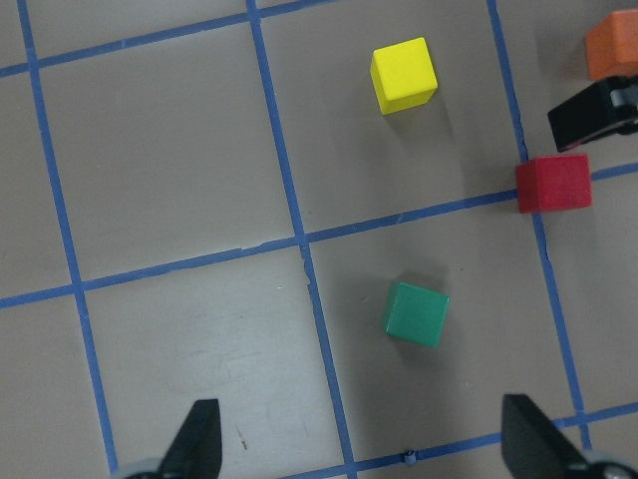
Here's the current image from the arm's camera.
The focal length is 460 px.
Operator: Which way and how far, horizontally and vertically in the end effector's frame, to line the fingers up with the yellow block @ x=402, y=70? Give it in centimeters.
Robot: right by 6.0 centimeters, up by 18.4 centimeters
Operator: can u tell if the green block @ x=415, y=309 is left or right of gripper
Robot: right
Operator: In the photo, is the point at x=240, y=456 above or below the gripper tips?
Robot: below
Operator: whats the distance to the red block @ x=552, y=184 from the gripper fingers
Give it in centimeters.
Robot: 34.7 centimeters
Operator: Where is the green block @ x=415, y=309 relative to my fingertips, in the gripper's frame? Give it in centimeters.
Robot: right by 7.1 centimeters, down by 3.4 centimeters, forward by 26.0 centimeters
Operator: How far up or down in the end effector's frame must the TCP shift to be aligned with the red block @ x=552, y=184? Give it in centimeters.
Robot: up by 7.9 centimeters
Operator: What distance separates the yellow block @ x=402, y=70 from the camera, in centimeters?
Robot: 42.7 centimeters
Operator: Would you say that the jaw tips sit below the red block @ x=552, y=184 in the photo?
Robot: yes
